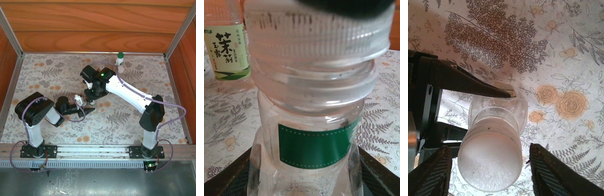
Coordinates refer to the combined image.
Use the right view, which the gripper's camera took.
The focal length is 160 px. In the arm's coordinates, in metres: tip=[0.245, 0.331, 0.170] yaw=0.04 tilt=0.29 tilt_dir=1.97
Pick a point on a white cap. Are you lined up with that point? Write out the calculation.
White cap: at (489, 163)
Spot straight below the gripper: (490, 152)
Offset right in the picture ≈ 0.000 m
Offset up in the picture ≈ -0.004 m
Picture right, in the arm's axes = (cos(yaw), sin(yaw)) = (cos(0.04), sin(0.04)) = (0.999, 0.040)
Picture up, in the arm's axes = (-sin(yaw), cos(yaw)) = (-0.040, 0.999)
Move = offset right * picture right + offset up * picture up = 0.000 * (0.999, 0.040) + (-0.004) * (-0.040, 0.999) = (0.000, -0.004) m
New position = tip + move = (0.245, 0.331) + (0.000, -0.004) = (0.245, 0.327) m
Length of the move = sqrt(0.000^2 + (-0.004)^2) = 0.004 m
Lined up (within 0.02 m)? 0.004 < 0.02, so yes
